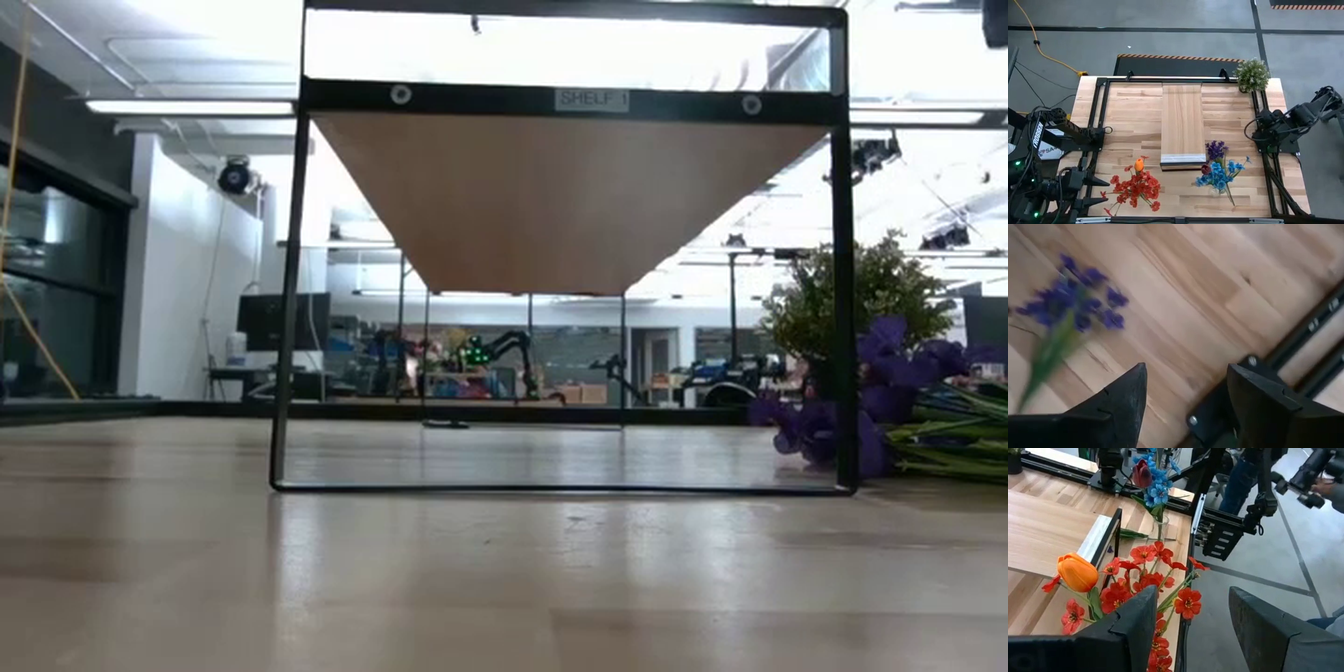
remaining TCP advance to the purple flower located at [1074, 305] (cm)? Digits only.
17.3
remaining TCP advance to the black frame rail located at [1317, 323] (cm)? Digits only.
15.9
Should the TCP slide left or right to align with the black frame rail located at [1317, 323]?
right
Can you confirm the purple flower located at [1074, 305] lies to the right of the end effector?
Nope
